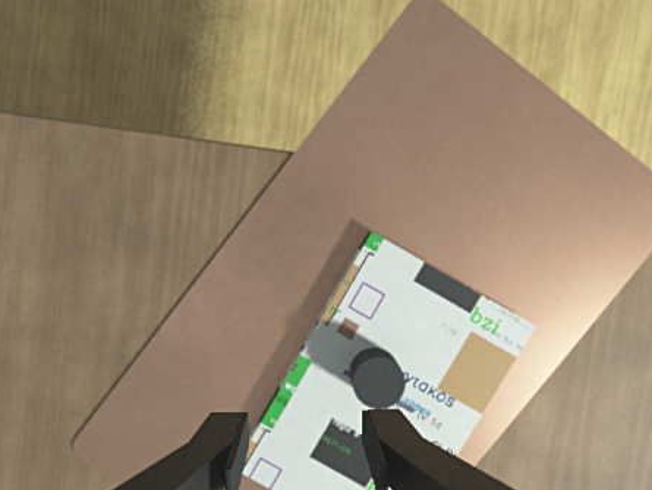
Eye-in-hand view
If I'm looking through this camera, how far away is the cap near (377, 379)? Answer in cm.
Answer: 41.7
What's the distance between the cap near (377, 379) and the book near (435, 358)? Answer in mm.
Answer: 58
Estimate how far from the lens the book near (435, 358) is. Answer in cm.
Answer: 44.8
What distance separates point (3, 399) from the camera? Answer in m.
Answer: 0.450
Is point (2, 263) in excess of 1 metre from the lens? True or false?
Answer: false
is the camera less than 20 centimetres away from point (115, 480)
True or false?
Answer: false
